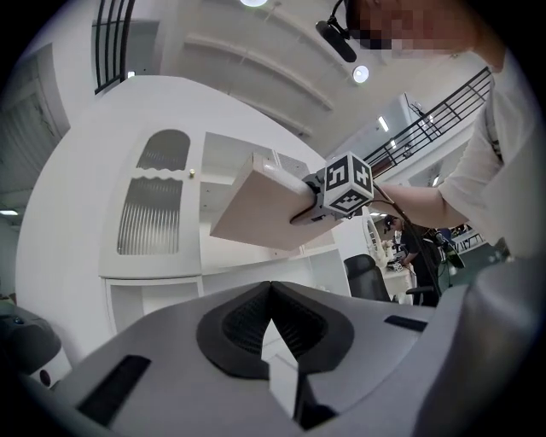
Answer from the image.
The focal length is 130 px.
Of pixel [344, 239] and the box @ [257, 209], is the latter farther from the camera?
No.

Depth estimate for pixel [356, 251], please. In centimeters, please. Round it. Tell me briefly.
Estimated at 124 cm.

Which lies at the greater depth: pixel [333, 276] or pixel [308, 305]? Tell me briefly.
Looks like pixel [333, 276].

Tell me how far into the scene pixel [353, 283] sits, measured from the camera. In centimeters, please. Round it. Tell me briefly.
Depth: 87 cm.

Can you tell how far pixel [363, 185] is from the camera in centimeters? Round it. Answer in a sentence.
Pixel [363, 185] sits about 18 cm away.

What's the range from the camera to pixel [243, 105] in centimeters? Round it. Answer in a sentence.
Pixel [243, 105] sits about 124 cm away.

